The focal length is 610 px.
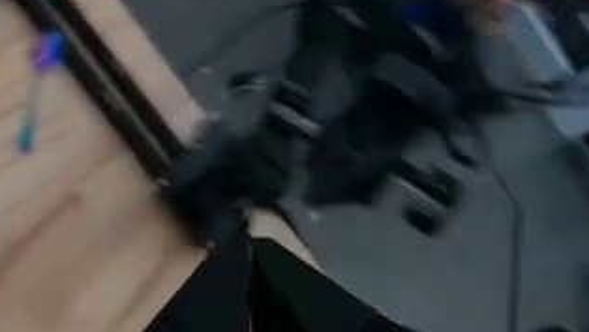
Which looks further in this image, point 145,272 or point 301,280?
point 145,272

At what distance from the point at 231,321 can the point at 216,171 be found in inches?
27.58

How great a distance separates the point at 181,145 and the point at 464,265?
2933 millimetres

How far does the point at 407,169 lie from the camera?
0.544 meters

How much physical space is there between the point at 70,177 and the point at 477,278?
3207mm

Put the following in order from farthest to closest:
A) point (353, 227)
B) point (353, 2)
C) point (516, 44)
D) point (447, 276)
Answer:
point (447, 276)
point (353, 227)
point (516, 44)
point (353, 2)

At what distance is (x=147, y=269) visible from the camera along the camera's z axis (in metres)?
0.715

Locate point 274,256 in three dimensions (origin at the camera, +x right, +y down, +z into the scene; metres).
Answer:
(-0.004, 0.014, 0.098)

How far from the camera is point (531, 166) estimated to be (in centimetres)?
538.7

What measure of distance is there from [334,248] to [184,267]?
6.130ft

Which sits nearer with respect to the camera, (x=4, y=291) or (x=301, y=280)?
(x=301, y=280)

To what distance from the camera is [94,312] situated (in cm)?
62.7

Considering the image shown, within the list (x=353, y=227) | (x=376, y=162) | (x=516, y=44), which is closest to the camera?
(x=376, y=162)

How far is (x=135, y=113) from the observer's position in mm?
804

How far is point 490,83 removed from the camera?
1.870ft

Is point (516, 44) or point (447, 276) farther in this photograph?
point (447, 276)

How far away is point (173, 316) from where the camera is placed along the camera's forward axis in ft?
0.241

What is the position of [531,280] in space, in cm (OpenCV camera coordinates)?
(151.4, 74.6, 423.0)

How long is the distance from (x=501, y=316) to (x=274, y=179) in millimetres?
3204

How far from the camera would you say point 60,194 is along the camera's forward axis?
2.160 ft

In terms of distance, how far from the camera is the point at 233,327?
7.1 cm

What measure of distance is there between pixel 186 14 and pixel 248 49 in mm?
418

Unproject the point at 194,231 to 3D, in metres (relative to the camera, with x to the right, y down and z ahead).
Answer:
(-0.136, 0.088, 0.806)
